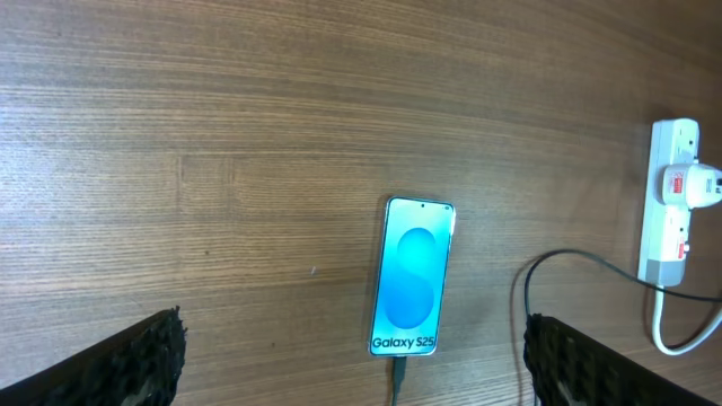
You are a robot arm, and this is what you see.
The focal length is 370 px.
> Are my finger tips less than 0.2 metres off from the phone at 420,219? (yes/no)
no
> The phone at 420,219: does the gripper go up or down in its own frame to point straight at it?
down
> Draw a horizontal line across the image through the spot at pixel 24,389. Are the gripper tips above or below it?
above
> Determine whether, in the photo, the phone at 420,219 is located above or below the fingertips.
above
